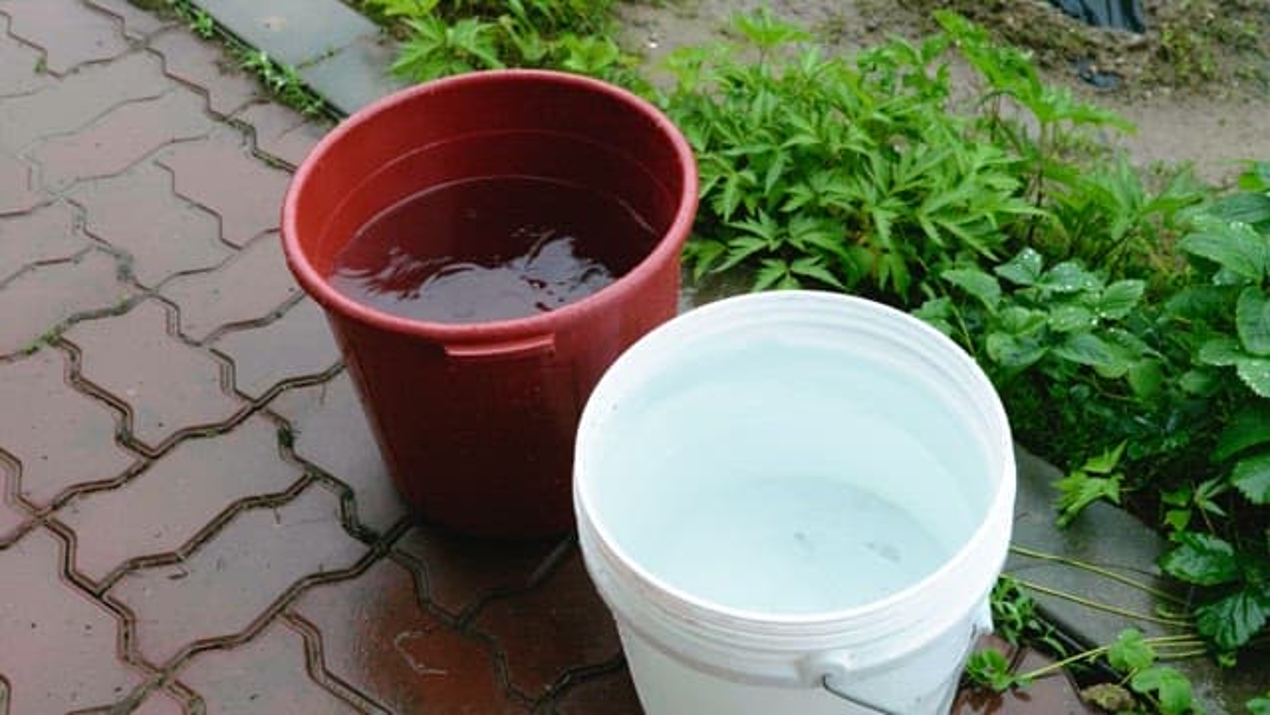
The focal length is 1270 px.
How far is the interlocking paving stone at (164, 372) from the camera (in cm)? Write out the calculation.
Opposite edges: (65, 336), (241, 406)
Real size ≈ 37.4 cm
Size in the image = sqrt((241 - 65)^2 + (406 - 336)^2) = 189 px
Depth = focal length * real size / size in the image = 1270 * 37.4 / 189 = 251.3 cm
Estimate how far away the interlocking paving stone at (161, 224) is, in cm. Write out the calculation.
Opposite edges: (71, 195), (230, 252)
Real size ≈ 37.1 cm
Size in the image = sqrt((230 - 71)^2 + (252 - 195)^2) = 169 px
Depth = focal length * real size / size in the image = 1270 * 37.1 / 169 = 278.8 cm
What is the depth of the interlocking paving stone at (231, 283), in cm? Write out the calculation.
Opposite edges: (179, 317), (286, 265)
Real size ≈ 24.8 cm
Size in the image = sqrt((286 - 179)^2 + (317 - 265)^2) = 119 px
Depth = focal length * real size / size in the image = 1270 * 24.8 / 119 = 264.7 cm
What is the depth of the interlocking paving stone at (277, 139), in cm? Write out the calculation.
Opposite edges: (236, 114), (317, 142)
Real size ≈ 20.2 cm
Size in the image = sqrt((317 - 236)^2 + (142 - 114)^2) = 86 px
Depth = focal length * real size / size in the image = 1270 * 20.2 / 86 = 298.3 cm
